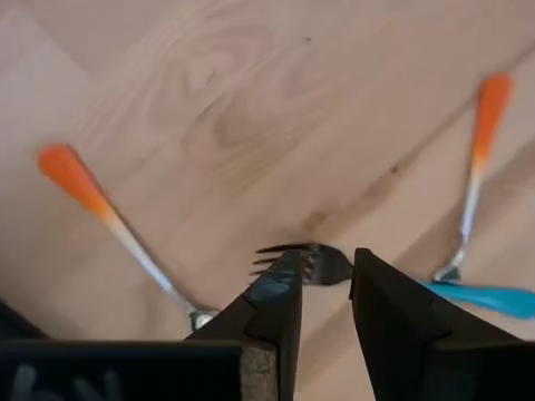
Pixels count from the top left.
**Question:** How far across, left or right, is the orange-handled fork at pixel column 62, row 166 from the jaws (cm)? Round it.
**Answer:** 13 centimetres left

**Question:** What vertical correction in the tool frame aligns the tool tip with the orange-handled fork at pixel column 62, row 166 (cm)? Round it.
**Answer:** 1 centimetre up

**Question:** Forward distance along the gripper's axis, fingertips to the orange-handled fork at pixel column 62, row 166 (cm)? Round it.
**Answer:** 9 centimetres

